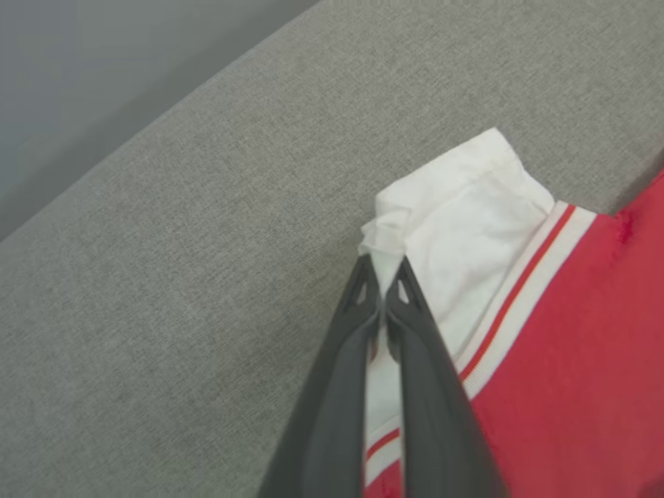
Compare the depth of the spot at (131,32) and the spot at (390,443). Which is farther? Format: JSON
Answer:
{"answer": "spot at (131,32)"}
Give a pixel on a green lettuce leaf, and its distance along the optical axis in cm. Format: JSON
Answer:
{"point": null, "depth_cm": null}
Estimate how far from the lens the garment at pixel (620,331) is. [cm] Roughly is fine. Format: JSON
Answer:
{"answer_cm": 14}
